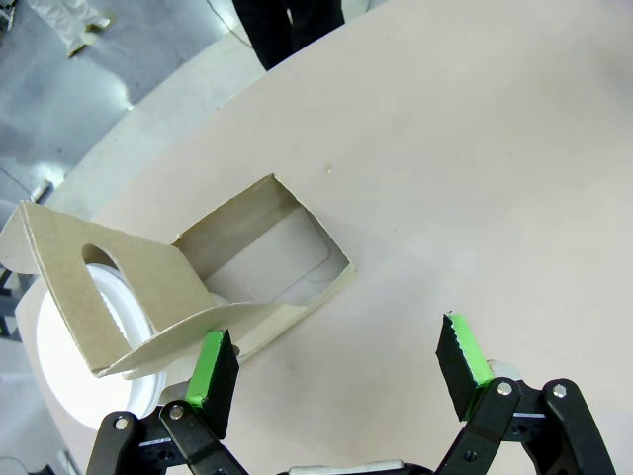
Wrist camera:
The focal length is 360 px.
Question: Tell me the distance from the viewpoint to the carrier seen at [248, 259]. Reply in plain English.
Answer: From the viewpoint of this photo, the carrier seen at [248, 259] is 33.0 centimetres away.

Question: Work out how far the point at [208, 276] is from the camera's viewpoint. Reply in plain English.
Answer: The point at [208, 276] has a depth from the camera of 33.1 centimetres.

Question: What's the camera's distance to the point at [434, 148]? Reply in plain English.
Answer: The camera is separated from the point at [434, 148] by 31.6 centimetres.

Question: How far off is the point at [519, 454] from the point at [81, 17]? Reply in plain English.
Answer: The 3D distance between the point at [81, 17] and the point at [519, 454] comes to 241.7 centimetres.

